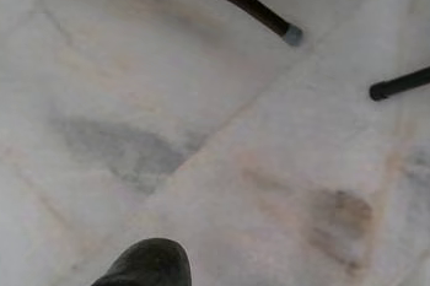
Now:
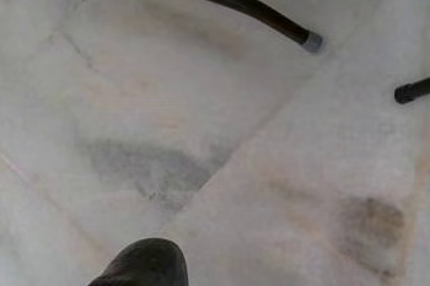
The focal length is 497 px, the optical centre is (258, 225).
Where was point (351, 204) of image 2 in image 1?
[322, 196]
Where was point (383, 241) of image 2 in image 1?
[351, 233]
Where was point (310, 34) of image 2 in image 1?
[290, 27]
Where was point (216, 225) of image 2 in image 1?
[188, 209]
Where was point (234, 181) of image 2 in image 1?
[207, 166]
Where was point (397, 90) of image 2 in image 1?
[372, 87]
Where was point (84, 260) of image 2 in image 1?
[51, 237]
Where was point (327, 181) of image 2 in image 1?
[299, 171]
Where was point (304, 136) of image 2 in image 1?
[279, 127]
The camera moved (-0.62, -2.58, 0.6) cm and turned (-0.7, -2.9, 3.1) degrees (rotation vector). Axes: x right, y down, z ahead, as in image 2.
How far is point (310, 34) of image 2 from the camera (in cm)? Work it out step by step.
Same point in image 1: (290, 27)
Lens distortion: small
Without the rotation = (290, 27) rotated by (0.7, 2.9, -3.1) degrees = (305, 17)
Parallax in y = 17 - 34 = -17 px
Pixels from centre = 17 - 225 = -208 px
Depth = (focal length * move down - pixels from centre * move ahead) / parallax = (497 * (-2.58) - (-208) * 0.6) / (-17) = (-1282.26 - (-124.8)) / (-17) = -1157.46 / (-17) = 68.1 cm
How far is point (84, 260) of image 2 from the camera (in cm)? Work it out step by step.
Same point in image 1: (51, 237)
Lens distortion: small
Without the rotation = (51, 237) rotated by (0.7, 2.9, -3.1) degrees = (81, 241)
Parallax in y = 241 - 260 = -19 px
Pixels from centre = 241 - 225 = 16 px
Depth = (focal length * move down - pixels from centre * move ahead) / parallax = (497 * (-2.58) - 16 * 0.6) / (-19) = (-1282.26 - 9.6) / (-19) = -1291.86 / (-19) = 68.0 cm
